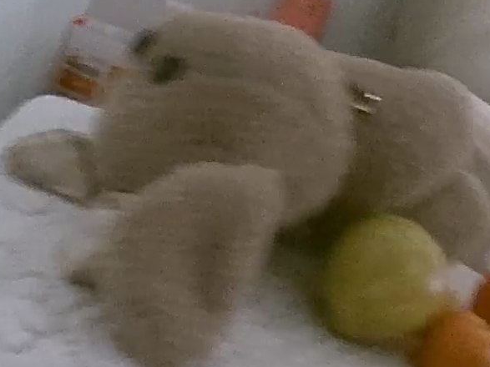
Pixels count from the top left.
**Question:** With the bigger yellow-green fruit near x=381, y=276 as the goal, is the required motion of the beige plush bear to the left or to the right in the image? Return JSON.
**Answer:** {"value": "right"}

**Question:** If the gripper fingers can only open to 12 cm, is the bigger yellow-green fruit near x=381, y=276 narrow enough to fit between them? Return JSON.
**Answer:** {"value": true}

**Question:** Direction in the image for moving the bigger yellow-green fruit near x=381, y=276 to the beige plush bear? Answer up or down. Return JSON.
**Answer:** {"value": "up"}

